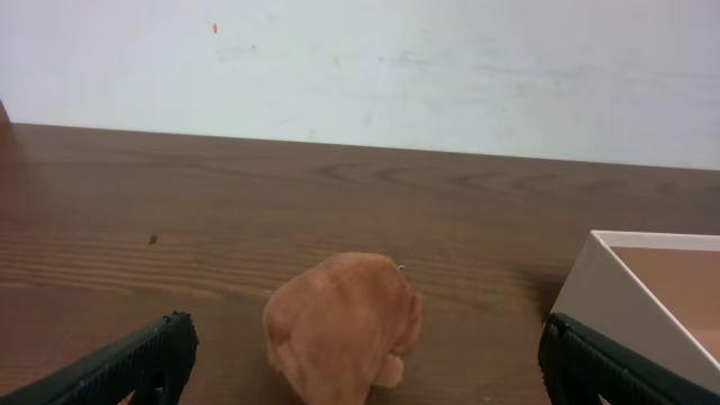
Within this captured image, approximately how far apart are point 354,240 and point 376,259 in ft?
0.494

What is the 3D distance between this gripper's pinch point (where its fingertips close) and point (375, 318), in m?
0.132

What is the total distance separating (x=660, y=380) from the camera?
6.1cm

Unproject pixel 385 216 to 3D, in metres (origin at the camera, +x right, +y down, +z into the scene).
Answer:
(0.028, 0.016, 0.438)

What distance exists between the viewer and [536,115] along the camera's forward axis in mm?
570

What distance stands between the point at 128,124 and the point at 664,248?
70.9 cm

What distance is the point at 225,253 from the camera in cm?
36.4

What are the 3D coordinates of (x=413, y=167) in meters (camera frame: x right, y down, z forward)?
(0.078, -0.055, 0.555)

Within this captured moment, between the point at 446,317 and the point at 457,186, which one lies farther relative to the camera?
the point at 457,186

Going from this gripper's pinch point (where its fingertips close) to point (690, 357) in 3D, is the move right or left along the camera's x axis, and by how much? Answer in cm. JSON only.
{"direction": "right", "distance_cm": 16.6}

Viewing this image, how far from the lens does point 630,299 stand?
0.724ft

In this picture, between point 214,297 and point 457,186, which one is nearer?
point 214,297

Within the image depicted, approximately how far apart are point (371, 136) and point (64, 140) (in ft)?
1.553

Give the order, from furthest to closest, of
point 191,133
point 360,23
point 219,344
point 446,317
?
point 191,133
point 360,23
point 446,317
point 219,344

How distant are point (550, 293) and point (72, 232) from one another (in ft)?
1.590

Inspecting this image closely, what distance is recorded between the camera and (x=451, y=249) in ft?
1.294

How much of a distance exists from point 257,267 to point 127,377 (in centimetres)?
28.2

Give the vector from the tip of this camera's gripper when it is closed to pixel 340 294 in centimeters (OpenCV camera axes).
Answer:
(-1.2, 2.1, 12.4)

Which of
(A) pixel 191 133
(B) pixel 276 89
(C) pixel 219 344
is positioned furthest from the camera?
(A) pixel 191 133

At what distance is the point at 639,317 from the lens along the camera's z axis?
0.701 ft

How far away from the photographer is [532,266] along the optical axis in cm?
38.1

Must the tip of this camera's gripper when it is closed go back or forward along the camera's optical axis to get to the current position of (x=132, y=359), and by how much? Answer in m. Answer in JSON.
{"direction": "back", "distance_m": 0.020}

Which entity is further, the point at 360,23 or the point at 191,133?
the point at 191,133

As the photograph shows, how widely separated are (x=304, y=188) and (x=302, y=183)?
0.011 metres

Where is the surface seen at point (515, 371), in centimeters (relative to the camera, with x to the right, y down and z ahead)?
(11.6, 12.8, 27.4)

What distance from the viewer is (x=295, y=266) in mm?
355

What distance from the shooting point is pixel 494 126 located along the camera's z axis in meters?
0.580
